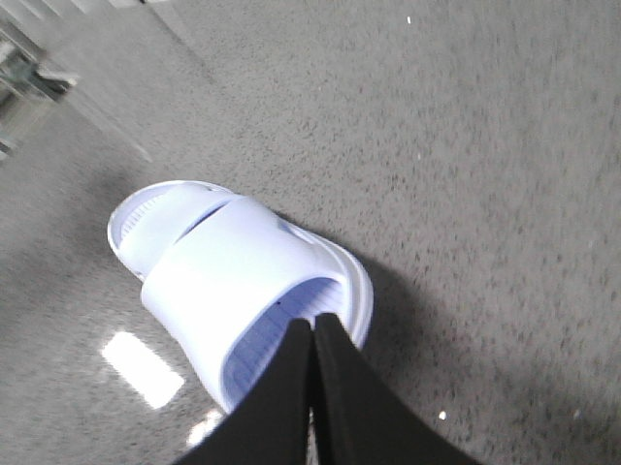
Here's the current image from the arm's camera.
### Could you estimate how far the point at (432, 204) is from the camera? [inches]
Around 12.5 inches.

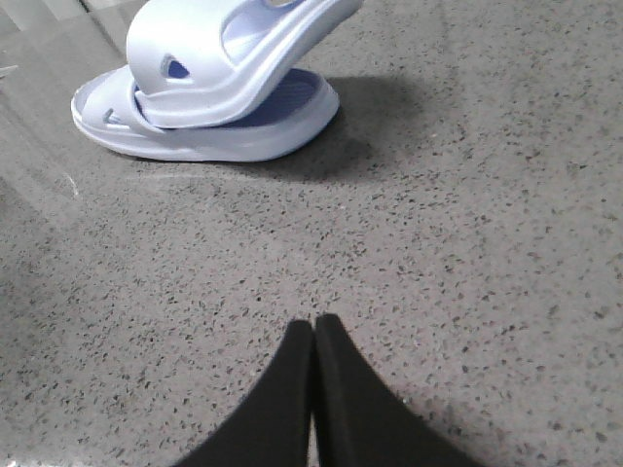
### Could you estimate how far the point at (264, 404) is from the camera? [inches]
Around 3.0 inches.

